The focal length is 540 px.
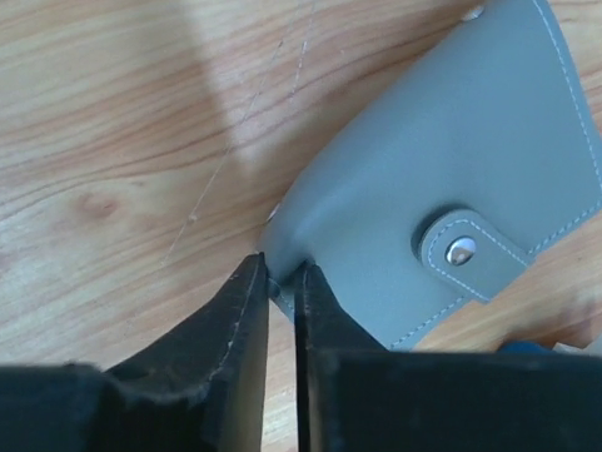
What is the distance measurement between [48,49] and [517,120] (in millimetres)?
117

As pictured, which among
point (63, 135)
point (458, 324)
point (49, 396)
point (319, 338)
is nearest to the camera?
point (49, 396)

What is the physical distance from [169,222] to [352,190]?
0.171 feet

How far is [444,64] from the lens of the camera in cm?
13.3

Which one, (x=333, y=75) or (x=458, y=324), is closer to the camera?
(x=333, y=75)

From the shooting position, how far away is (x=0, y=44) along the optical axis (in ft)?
0.400

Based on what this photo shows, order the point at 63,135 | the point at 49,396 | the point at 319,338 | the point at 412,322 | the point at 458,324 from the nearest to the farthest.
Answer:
the point at 49,396, the point at 319,338, the point at 63,135, the point at 412,322, the point at 458,324

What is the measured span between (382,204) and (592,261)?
11.2cm

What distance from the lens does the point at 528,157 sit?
0.459ft

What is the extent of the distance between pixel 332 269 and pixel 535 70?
0.236 feet

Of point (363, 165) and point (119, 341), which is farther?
point (119, 341)

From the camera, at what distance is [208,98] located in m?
0.140

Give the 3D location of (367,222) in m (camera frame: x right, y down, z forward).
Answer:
(0.017, -0.001, 0.138)

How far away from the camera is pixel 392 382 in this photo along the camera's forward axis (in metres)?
0.034

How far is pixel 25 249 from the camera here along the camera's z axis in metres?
0.141

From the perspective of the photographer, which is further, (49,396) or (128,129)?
(128,129)

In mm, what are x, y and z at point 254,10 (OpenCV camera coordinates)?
(-12, -55, 135)

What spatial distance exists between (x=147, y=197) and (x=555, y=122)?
0.110 m

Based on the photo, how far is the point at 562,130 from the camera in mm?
139

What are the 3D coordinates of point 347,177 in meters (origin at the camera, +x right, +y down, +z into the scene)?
(0.012, -0.012, 0.134)

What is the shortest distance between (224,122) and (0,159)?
0.184 feet

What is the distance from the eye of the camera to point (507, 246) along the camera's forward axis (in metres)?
0.145

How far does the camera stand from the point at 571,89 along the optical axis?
13.6 cm
